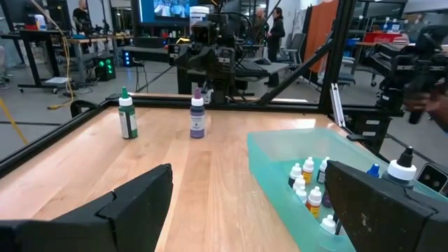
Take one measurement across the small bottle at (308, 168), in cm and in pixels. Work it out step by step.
Real span ≈ 4.7 cm
Opposite edges: (308, 157), (308, 183)
Span in the image = 183 − 157 = 26 px
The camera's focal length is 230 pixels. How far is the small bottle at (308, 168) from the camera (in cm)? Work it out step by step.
Depth = focal length × real span ÷ span in the image = 230 × 4.7 ÷ 26 = 41.6 cm
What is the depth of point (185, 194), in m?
0.363
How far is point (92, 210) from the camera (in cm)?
6.2
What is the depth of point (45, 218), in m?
0.306
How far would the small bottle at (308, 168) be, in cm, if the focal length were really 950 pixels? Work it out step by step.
Depth = focal length × real span ÷ span in the image = 950 × 4.7 ÷ 26 = 171.7 cm
